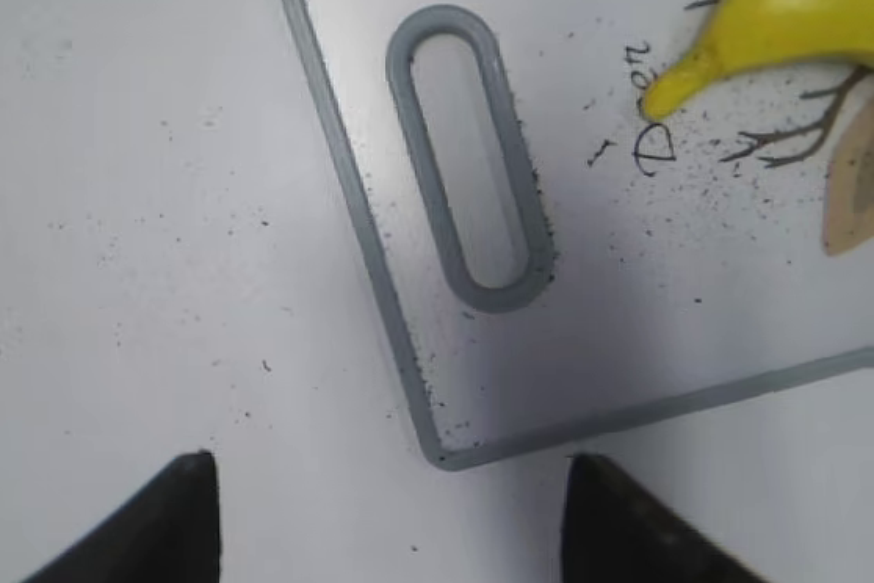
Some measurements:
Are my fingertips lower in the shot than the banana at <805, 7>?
Yes.
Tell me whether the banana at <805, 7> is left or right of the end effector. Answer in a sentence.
Relative to the gripper, the banana at <805, 7> is on the right.
